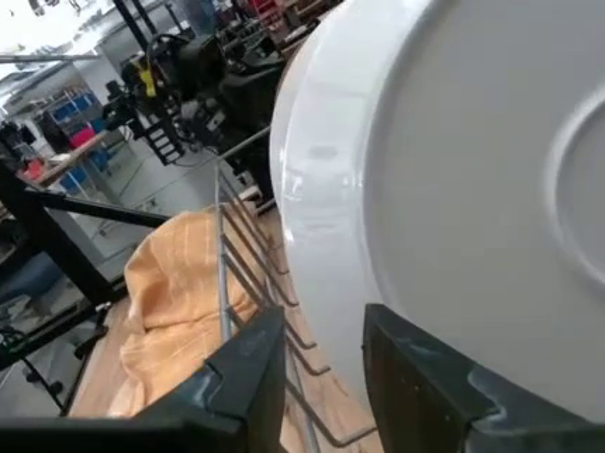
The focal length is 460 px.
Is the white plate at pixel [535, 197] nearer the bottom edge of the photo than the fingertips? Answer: No.
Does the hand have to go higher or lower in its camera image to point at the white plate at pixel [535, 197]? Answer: Up in the wrist-cam view.
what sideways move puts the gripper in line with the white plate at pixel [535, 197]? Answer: Should be 2.5 in right.
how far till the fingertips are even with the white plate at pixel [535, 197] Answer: Approximately 1.3 in.
